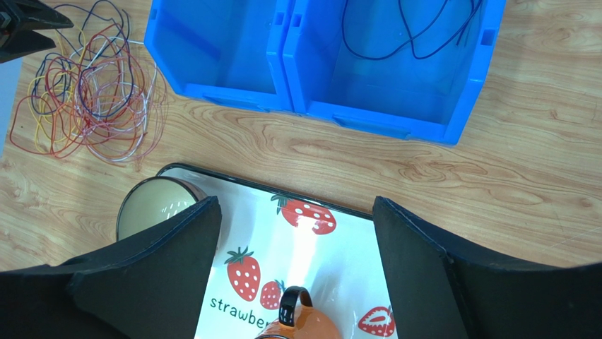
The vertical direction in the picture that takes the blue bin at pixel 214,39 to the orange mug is down.
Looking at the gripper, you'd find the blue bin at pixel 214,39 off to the left in this shot.
